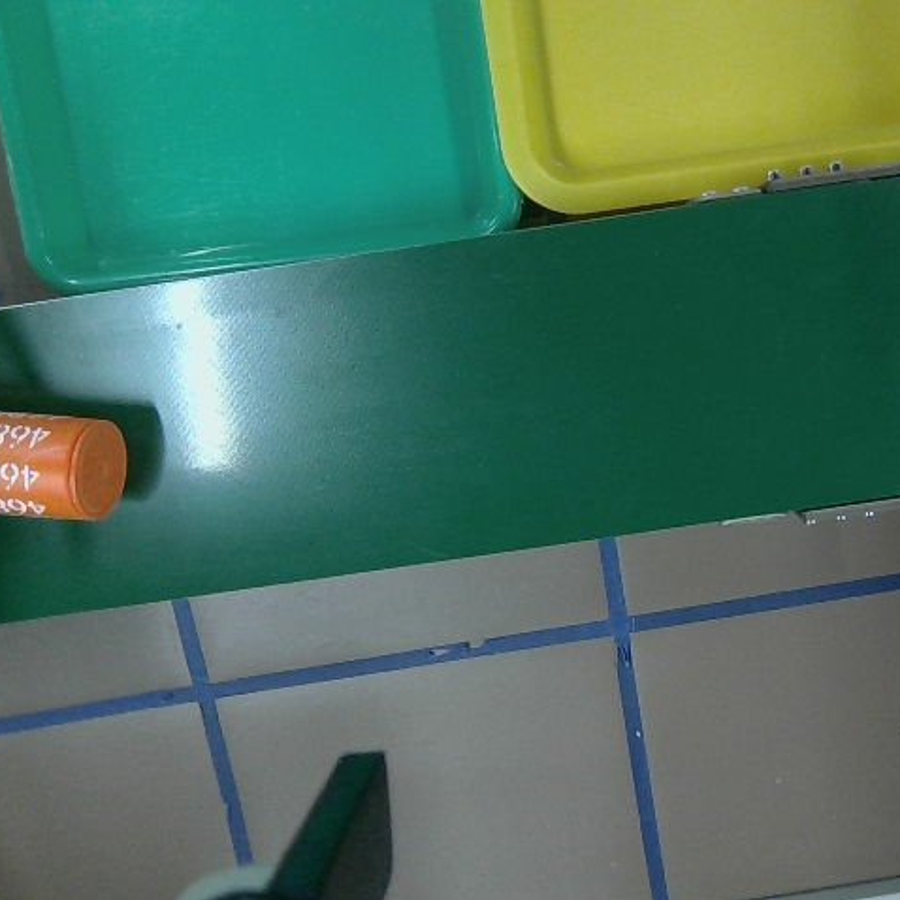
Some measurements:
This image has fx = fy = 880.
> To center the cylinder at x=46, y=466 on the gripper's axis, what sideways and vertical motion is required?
left 250 millimetres and up 27 millimetres
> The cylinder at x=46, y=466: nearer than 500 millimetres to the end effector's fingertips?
yes
